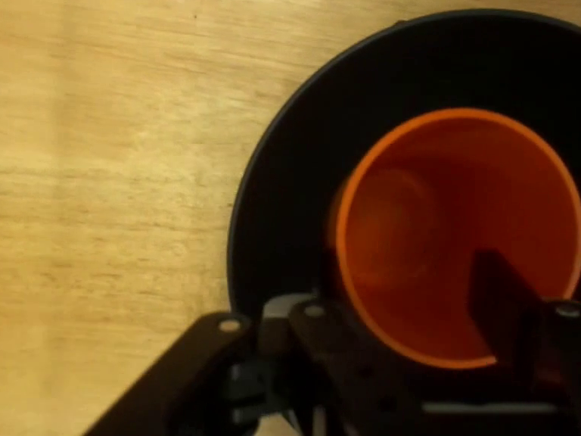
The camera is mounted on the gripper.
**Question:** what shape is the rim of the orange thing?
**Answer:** its rim is round, like a circle.

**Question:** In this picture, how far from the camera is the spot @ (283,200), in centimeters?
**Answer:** In camera coordinates, the spot @ (283,200) has a depth of 22.0 centimeters.

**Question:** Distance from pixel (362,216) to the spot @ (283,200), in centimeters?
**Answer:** The Euclidean distance from the spot @ (283,200) to pixel (362,216) measures 4.9 centimeters.

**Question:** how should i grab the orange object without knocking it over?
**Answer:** put one finger inside and one outside, pinch the side wall gently, and lift straight up.

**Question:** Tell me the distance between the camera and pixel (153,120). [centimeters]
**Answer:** The z-distance from the camera to pixel (153,120) is 26.2 centimeters.

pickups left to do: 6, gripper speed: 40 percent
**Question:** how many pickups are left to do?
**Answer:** there are 6 pickups left to do.

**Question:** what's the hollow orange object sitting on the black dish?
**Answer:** an orange cup

